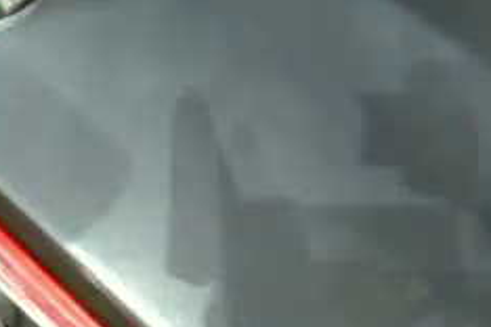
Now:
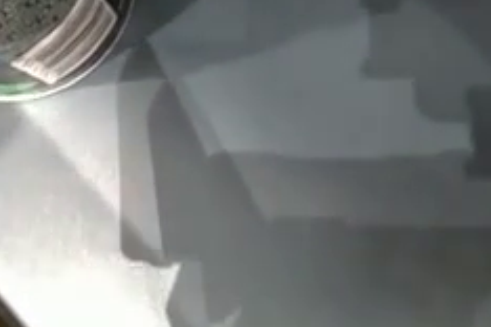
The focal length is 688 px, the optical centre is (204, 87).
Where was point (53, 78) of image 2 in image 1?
[8, 2]
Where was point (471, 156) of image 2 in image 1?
[329, 31]
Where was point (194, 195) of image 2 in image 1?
[123, 83]
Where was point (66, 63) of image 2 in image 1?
out of view
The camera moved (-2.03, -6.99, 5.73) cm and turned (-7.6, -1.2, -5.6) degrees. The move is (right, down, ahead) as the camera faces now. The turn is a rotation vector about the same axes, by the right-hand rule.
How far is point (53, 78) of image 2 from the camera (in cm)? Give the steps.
Same point in image 1: (8, 2)
Lens distortion: small
Without the rotation = (8, 2) rotated by (7.6, 1.2, 5.6) degrees = (32, -111)
Shift in y = -111 − 78 = -189 px
Pixels from centre = -111 − 87 = -198 px
Depth = (focal length × move down − pixels from centre × move ahead) ÷ shift = (688 × (-6.99) − (-198) × 5.73) ÷ (-189) = (-4809.12 − (-1134.54)) ÷ (-189) = -3674.58 ÷ (-189) = 19.4 cm
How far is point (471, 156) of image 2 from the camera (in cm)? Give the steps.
Same point in image 1: (329, 31)
Lens distortion: small
Without the rotation = (329, 31) rotated by (7.6, 1.2, 5.6) degrees = (356, -49)
Shift in y = -49 − 156 = -205 px
Pixels from centre = -49 − 87 = -136 px
Depth = (focal length × move down − pixels from centre × move ahead) ÷ shift = (688 × (-6.99) − (-136) × 5.73) ÷ (-205) = (-4809.12 − (-779.28)) ÷ (-205) = -4029.84 ÷ (-205) = 19.7 cm
